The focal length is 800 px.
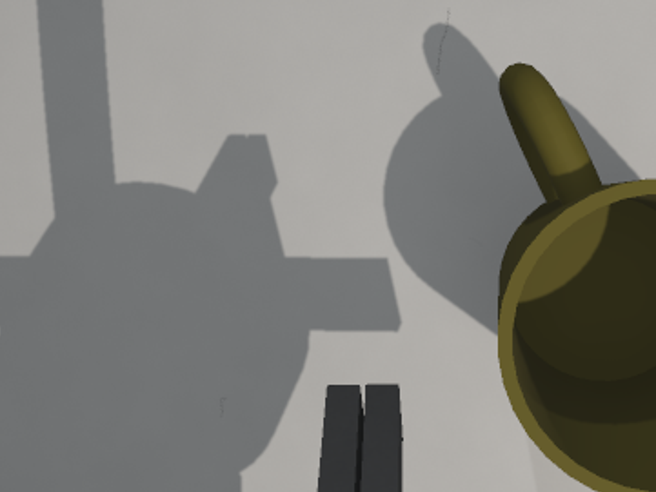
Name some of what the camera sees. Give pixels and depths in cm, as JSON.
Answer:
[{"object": "mug", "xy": [655, 324], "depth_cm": 24.8}]

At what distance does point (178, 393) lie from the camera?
288 mm

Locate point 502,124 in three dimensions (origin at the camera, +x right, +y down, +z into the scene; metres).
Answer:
(0.057, -0.040, 0.259)

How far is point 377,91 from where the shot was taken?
10.50 inches

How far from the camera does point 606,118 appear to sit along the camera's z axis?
9.90 inches

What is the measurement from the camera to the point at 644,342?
0.817ft

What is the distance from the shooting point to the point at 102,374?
0.963 feet

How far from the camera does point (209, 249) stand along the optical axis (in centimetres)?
28.2

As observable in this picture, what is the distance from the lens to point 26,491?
0.992ft

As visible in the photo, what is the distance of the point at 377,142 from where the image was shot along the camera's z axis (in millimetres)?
268

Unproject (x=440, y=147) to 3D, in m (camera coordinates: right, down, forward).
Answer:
(0.038, -0.033, 0.263)
